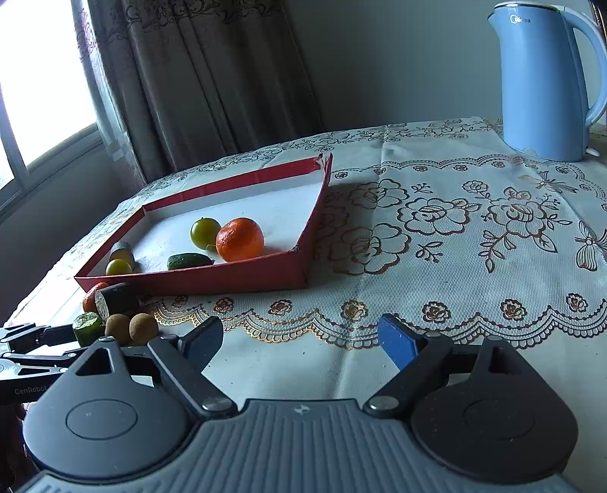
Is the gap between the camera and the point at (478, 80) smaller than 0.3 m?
No.

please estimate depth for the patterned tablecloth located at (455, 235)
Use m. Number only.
0.208

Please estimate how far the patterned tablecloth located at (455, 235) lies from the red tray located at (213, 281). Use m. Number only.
0.200

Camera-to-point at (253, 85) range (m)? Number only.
1.034

